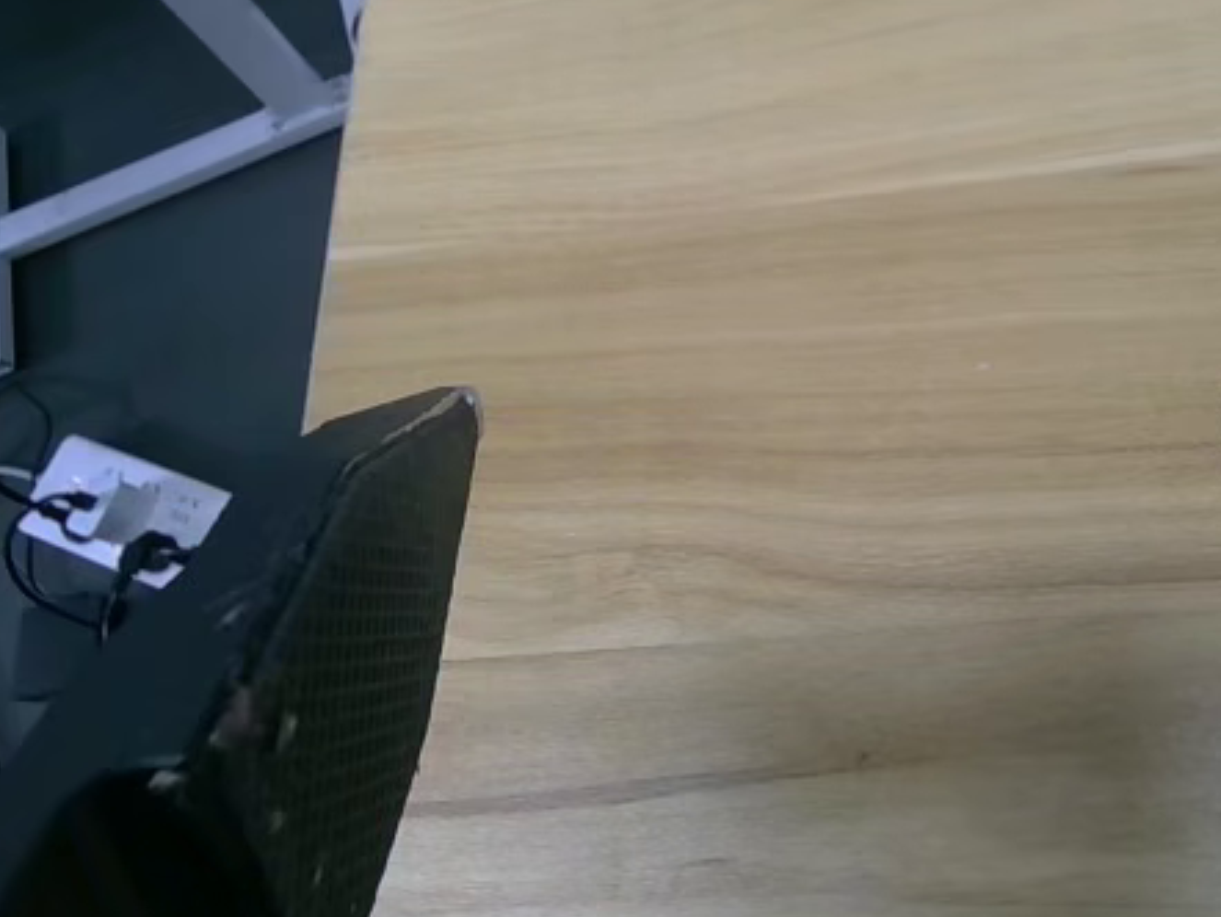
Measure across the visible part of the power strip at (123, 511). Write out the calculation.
True span ≈ 9.1 cm
Edges: (104, 566), (143, 460)
Apparent span = √((143 − 104)² + (566 − 460)²) = 113 px
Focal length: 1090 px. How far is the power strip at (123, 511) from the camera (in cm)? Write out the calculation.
Depth = focal length × true span / apparent span = 1090 × 9.1 / 113 = 87.8 cm
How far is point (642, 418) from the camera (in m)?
0.190
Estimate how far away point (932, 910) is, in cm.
14.9
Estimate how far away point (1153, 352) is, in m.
0.180
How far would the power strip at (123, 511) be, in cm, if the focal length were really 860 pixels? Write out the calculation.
Depth = focal length × true span / apparent span = 860 × 9.1 / 113 = 69.3 cm
